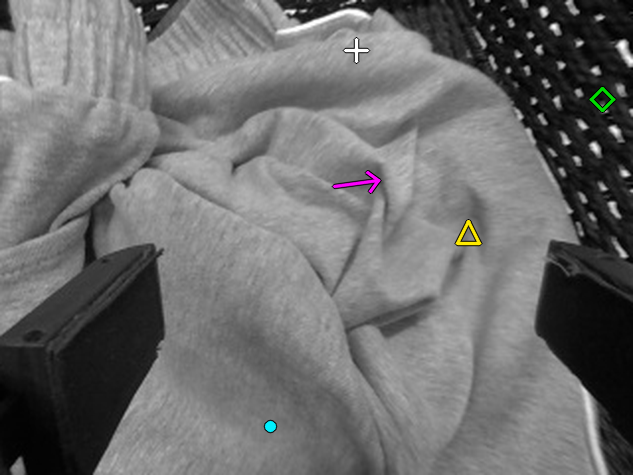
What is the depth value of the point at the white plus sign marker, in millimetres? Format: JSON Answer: {"estimate_mm": 177}
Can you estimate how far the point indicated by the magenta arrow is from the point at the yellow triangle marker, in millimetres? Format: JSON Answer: {"estimate_mm": 48}
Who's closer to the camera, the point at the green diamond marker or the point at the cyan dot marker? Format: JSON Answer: {"estimate": "point at the cyan dot marker"}
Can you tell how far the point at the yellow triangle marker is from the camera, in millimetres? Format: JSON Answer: {"estimate_mm": 181}
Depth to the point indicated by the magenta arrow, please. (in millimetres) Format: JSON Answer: {"estimate_mm": 161}
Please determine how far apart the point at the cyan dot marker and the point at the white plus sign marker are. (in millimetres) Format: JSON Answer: {"estimate_mm": 147}
